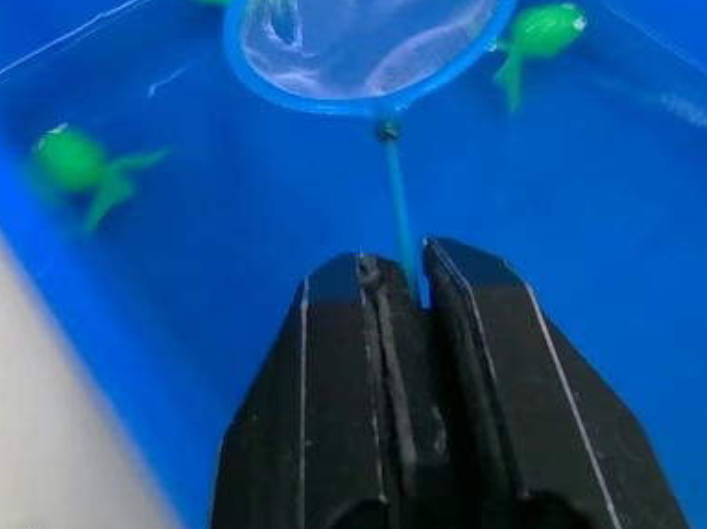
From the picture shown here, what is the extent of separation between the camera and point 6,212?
162 millimetres

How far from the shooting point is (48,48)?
0.230 metres

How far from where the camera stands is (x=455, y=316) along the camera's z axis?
0.237 feet

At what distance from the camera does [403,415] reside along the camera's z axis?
0.210 ft

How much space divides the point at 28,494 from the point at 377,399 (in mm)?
188

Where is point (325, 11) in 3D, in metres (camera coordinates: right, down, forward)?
(-0.007, -0.064, 0.180)

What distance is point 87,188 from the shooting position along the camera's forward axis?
0.227 meters

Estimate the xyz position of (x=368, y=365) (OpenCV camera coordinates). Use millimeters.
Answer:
(1, 9, 66)

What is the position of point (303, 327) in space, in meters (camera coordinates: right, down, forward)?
(-0.005, 0.006, 0.072)

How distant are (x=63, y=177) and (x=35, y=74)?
38 mm

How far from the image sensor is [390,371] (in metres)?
0.068

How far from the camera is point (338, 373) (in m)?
0.066

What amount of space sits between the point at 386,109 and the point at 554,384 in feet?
0.369

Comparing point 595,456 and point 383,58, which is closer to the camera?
point 595,456

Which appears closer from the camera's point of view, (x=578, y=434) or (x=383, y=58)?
(x=578, y=434)

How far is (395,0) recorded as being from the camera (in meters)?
0.179

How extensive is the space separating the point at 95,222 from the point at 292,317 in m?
0.170

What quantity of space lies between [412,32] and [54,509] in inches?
6.60

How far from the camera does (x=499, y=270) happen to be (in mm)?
78
